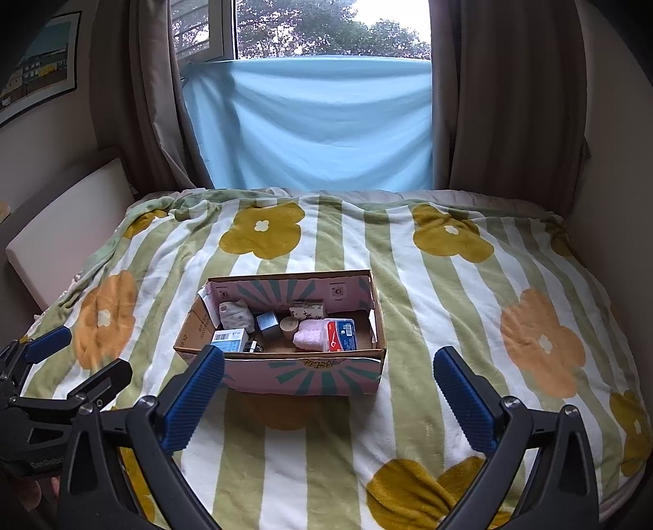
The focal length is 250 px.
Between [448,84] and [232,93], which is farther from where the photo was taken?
[232,93]

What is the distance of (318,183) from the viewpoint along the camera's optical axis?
100.1cm

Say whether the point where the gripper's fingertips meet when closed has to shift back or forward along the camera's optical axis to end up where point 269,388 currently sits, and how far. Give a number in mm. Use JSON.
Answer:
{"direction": "forward", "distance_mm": 199}

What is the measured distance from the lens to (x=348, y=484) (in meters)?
0.249

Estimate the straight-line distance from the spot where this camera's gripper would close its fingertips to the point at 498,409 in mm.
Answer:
88

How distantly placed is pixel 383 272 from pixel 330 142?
64.1cm

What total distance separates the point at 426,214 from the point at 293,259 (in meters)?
0.386

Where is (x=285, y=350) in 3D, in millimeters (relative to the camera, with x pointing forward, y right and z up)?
(398, -68, -117)

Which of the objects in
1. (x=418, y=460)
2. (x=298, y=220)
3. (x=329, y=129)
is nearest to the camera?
(x=418, y=460)

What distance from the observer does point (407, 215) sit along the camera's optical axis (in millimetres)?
664

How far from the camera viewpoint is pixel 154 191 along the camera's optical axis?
901 mm

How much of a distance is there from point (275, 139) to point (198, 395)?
1.020 m

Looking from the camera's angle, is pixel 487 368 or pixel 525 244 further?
pixel 525 244

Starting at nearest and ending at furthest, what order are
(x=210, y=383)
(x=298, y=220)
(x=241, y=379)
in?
(x=210, y=383) → (x=241, y=379) → (x=298, y=220)

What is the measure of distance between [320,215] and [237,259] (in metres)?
0.259

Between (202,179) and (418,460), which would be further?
(202,179)

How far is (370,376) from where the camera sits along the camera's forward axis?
0.980 feet

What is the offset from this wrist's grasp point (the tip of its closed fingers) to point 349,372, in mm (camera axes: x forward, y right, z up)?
(168, 27, -80)

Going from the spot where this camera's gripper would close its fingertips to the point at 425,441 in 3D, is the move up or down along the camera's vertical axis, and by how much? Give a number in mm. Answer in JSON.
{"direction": "down", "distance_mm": 175}

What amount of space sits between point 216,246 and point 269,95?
644 millimetres

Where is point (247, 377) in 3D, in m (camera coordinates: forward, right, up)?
(0.314, -0.108, -0.135)

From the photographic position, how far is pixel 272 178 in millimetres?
1003

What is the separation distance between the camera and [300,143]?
0.896m

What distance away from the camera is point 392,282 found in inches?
19.61

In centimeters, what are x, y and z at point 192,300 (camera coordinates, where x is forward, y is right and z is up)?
(47.6, -28.4, -4.6)

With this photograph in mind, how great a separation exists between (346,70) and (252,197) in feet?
1.935

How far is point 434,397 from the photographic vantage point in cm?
29.9
